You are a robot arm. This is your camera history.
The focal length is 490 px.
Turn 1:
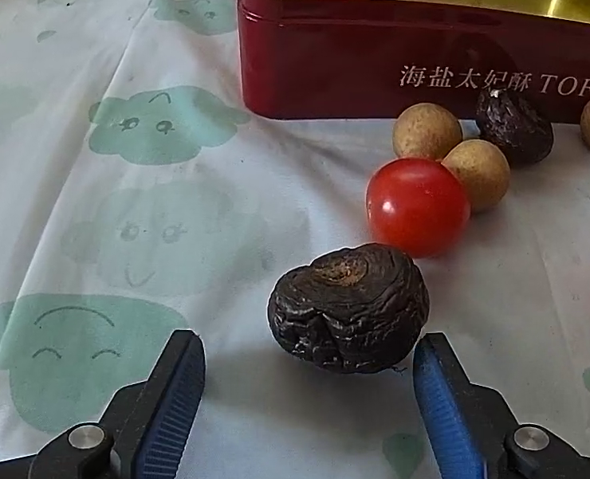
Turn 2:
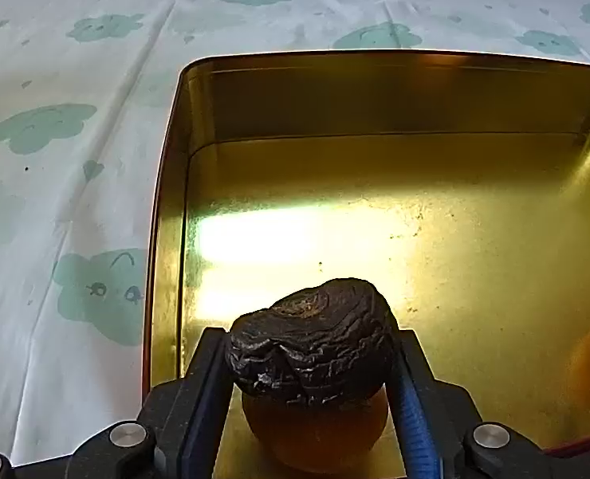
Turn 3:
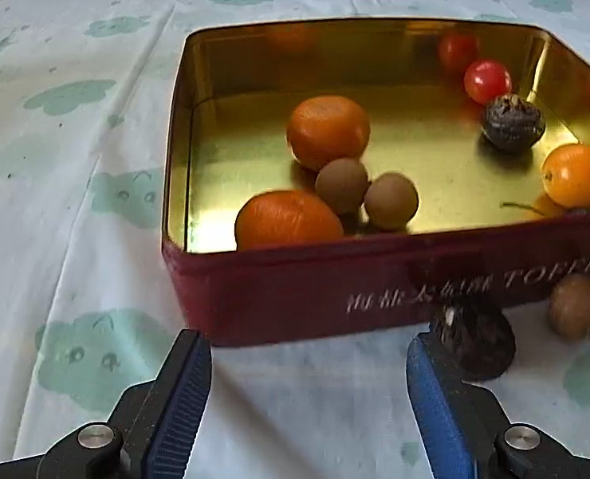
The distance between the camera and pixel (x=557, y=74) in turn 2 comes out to 22 centimeters.
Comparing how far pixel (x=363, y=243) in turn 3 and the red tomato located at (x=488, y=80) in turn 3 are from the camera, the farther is the red tomato located at (x=488, y=80) in turn 3.
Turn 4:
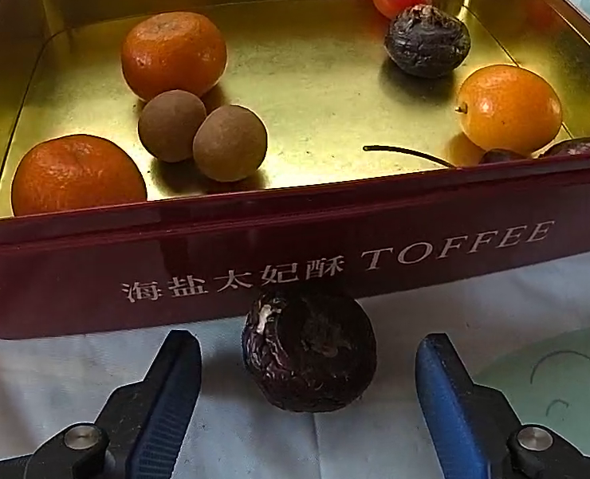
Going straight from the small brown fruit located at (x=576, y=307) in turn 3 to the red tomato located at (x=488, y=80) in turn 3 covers 17 centimeters.
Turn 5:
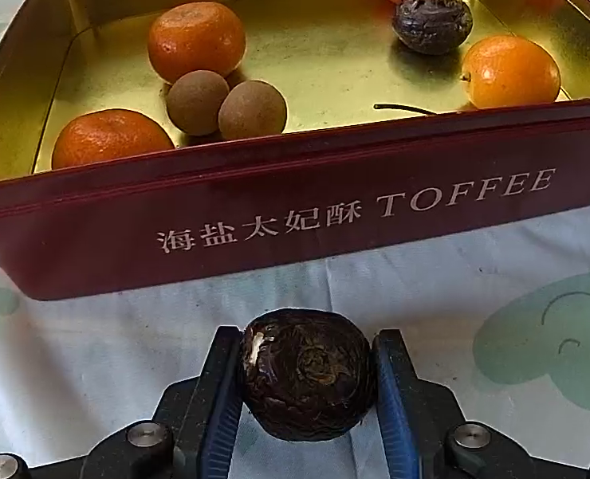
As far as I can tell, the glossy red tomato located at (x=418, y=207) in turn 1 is 13 centimeters from the camera.
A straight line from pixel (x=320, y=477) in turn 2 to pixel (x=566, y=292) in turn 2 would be 13 centimeters long.
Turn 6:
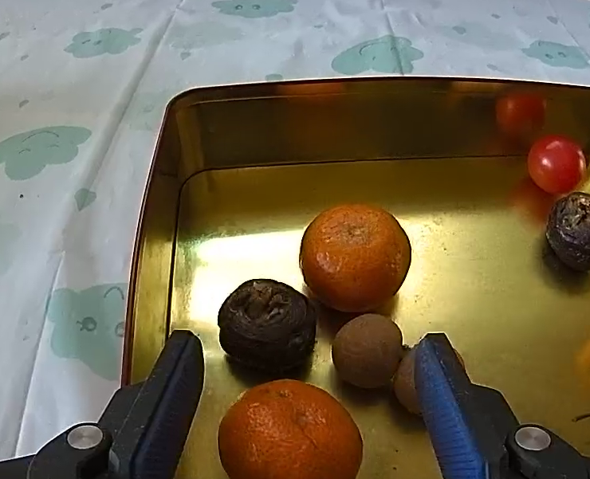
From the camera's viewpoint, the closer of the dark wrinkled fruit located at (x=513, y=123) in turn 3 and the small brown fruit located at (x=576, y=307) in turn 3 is the small brown fruit.
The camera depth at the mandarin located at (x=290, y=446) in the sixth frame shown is 12 centimeters.
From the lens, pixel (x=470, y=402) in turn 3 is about 9 centimeters away.
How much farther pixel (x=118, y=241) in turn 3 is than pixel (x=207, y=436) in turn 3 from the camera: 6 centimeters.
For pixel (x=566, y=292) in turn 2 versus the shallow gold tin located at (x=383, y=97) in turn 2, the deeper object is the shallow gold tin located at (x=383, y=97) in turn 2.
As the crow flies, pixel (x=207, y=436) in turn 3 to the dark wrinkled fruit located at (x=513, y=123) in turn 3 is 22 centimeters.
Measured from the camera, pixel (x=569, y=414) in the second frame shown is 15 centimeters away.
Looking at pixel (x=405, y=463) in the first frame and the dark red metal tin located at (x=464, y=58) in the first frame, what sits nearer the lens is pixel (x=405, y=463) in the first frame.
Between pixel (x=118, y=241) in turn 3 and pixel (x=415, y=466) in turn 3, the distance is 16 centimeters.
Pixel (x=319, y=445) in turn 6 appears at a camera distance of 12 centimeters.
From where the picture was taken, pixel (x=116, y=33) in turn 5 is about 24 centimeters away.
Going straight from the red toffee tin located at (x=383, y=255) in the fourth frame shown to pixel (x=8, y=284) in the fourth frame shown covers 10 centimeters.
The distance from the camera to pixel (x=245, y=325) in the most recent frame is 16 centimeters.
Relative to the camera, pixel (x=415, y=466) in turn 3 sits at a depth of 15 centimeters.
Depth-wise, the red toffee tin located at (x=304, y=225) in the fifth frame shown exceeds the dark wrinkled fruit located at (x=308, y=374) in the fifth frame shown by 3 centimeters.
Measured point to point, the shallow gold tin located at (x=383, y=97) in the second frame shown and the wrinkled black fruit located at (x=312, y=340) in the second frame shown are 16 centimeters apart.
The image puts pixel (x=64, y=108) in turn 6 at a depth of 28 centimeters.
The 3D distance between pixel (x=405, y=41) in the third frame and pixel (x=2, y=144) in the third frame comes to 27 centimeters.
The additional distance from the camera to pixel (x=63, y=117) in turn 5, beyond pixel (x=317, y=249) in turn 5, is 5 centimeters.
